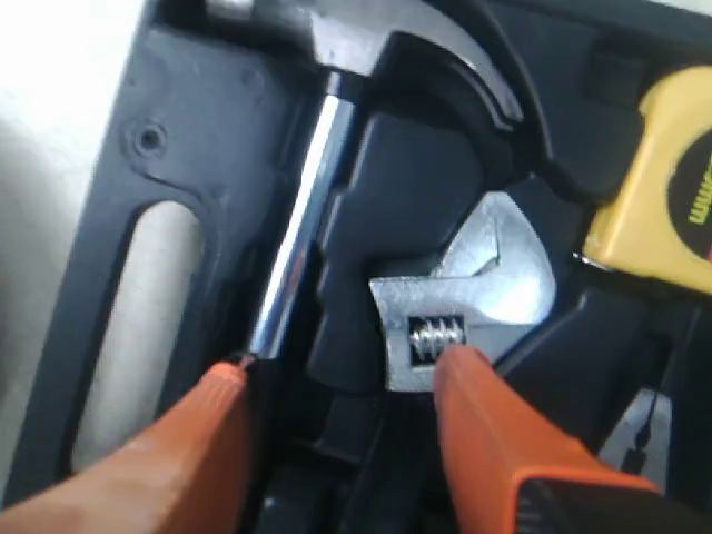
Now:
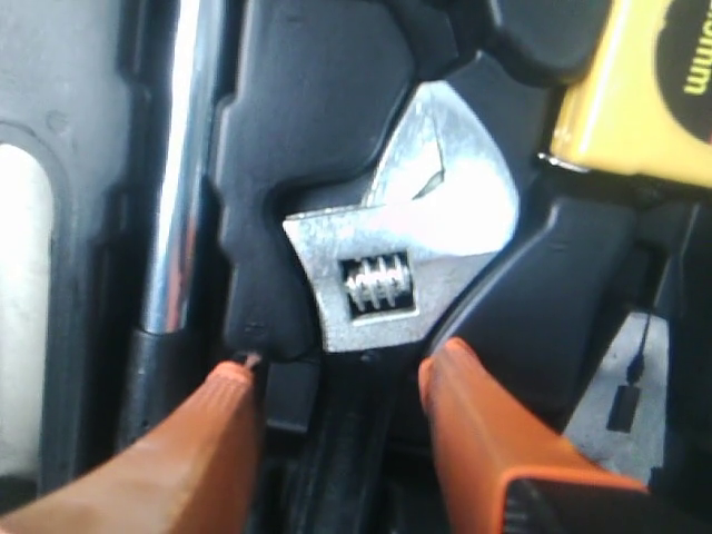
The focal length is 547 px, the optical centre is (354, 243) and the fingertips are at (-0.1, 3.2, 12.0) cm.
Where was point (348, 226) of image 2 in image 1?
[420, 291]
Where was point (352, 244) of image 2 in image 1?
[421, 305]
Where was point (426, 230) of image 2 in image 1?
[481, 300]
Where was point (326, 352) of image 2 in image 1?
[387, 390]
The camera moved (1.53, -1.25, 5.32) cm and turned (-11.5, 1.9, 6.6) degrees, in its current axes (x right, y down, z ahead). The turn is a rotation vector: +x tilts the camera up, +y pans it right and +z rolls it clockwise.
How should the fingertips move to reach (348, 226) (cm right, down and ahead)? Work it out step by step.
Same point in image 1: (420, 291)
Lens distortion: small
Without the rotation = (420, 291) rotated by (11.5, -1.9, -6.6) degrees = (401, 174)
Parallax in x = 401 - 348 = 53 px
Pixels from centre = 401 - 354 = 47 px
Depth = (focal length * move right - pixels from centre * move ahead) / parallax = (547 * 1.53 - 47 * 5.32) / 53 = (836.91 - 250.04) / 53 = 586.87 / 53 = 11.1 cm
Right of the camera = (x - centre x) * depth / focal length = (348 - 354) * 11.1 / 547 = -0.1 cm
Down from the camera = (y - centre y) * depth / focal length = (226 - 243) * 11.1 / 547 = -0.3 cm
Offset = (right, down, depth) - fingertips = (-0.1, -0.3, 11.1) - (-0.1, 3.2, 12.0) = (0.0, -3.5, -0.9) cm
Would the fingertips close on that exact spot? no
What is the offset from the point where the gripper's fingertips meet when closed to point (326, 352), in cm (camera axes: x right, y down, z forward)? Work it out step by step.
Same point in image 1: (387, 390)
Lens distortion: small
Without the rotation = (387, 390) rotated by (11.5, -1.9, -6.6) degrees = (378, 273)
Parallax in y = 273 - 352 = -79 px
Pixels from centre = 273 - 243 = 30 px
Depth = (focal length * move down - pixels from centre * move ahead) / parallax = (547 * (-1.25) - 30 * 5.32) / (-79) = (-683.75 - 159.6) / (-79) = -843.35 / (-79) = 10.7 cm
Right of the camera = (x - centre x) * depth / focal length = (326 - 354) * 10.7 / 547 = -0.5 cm
Down from the camera = (y - centre y) * depth / focal length = (352 - 243) * 10.7 / 547 = 2.1 cm
Offset = (right, down, depth) - fingertips = (-0.5, 2.1, 10.7) - (-0.1, 3.2, 12.0) = (-0.4, -1.1, -1.3) cm
Would the fingertips close on that exact spot? maybe
